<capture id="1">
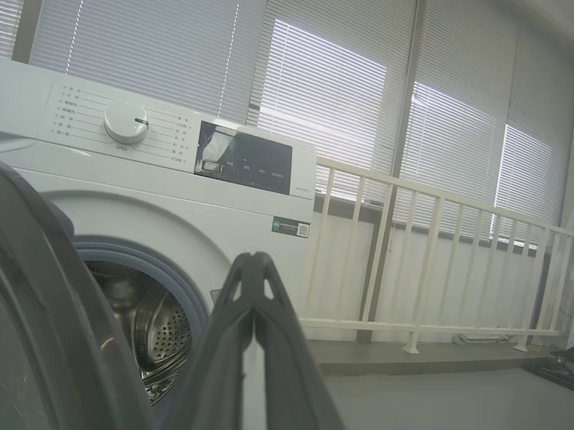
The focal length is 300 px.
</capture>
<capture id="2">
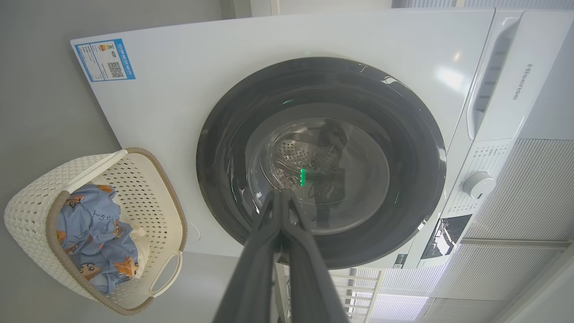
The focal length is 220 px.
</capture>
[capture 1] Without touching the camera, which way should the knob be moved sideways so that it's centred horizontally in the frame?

right

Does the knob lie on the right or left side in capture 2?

right

